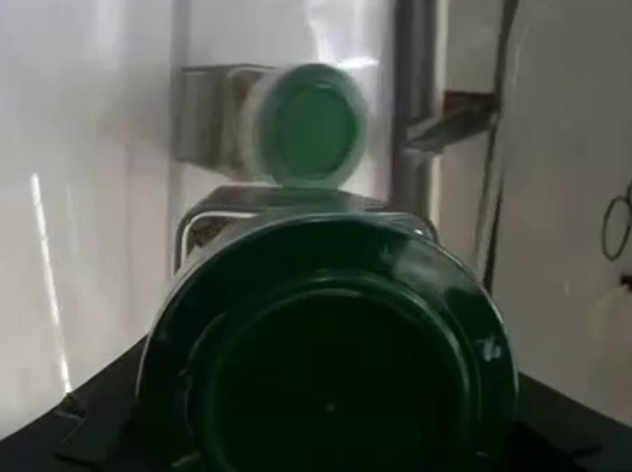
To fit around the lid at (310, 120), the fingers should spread 4.1 cm.
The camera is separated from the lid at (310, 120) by 19.4 cm.
